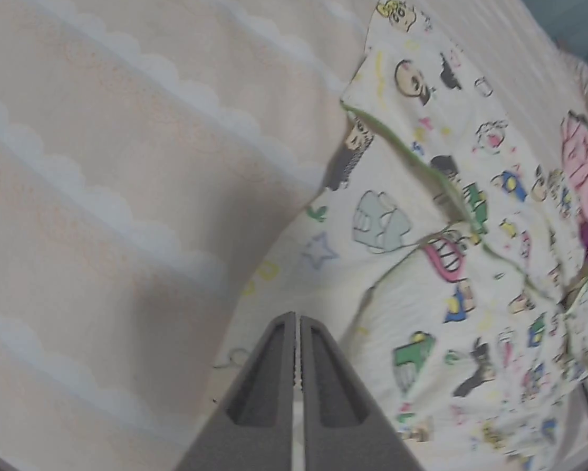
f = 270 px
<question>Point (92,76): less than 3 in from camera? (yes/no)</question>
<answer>No</answer>
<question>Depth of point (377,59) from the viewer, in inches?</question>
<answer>~6.4 in</answer>
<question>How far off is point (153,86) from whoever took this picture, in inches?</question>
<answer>~4.9 in</answer>
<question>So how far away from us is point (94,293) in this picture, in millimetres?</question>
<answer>~111 mm</answer>
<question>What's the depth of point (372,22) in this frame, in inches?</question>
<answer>~7.7 in</answer>
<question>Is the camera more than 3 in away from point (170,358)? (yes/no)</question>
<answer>Yes</answer>
